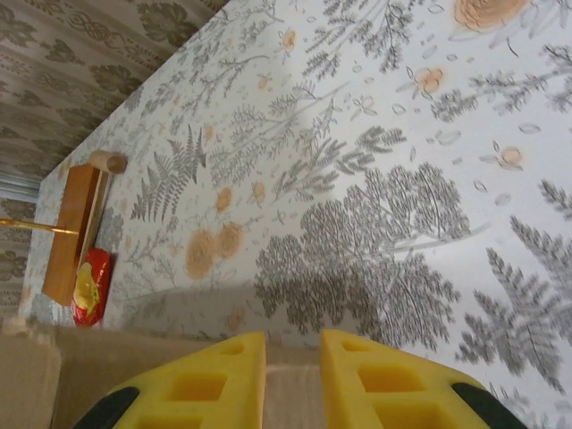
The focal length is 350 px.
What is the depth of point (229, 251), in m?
0.293
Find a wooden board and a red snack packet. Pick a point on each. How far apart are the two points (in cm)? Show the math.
Wooden board: at (82, 178), depth ≈ 53.2 cm
Red snack packet: at (94, 273), depth ≈ 43.7 cm
Gap across the image ≈ 14.8 cm
Depth gap = 53.2 - 43.7 = 9.5 cm
Distance = sqrt(gap across the image^2 + depth gap^2) = sqrt(14.8^2 + 9.5^2) = 17.6 cm
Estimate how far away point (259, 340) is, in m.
0.084
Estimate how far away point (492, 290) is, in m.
0.161
